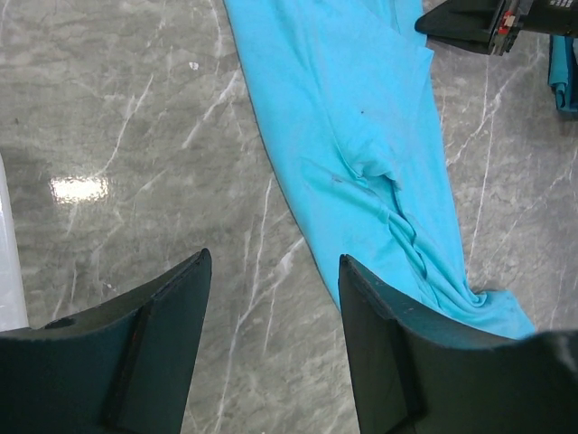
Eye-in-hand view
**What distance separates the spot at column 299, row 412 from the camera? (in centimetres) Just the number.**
32

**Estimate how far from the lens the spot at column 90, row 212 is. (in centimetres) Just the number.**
24

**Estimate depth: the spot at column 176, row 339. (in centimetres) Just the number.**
11

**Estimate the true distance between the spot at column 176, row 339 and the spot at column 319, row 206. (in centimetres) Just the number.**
24

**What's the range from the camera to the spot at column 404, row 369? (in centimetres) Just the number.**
7

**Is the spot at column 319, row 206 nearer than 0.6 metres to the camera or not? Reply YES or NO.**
YES.

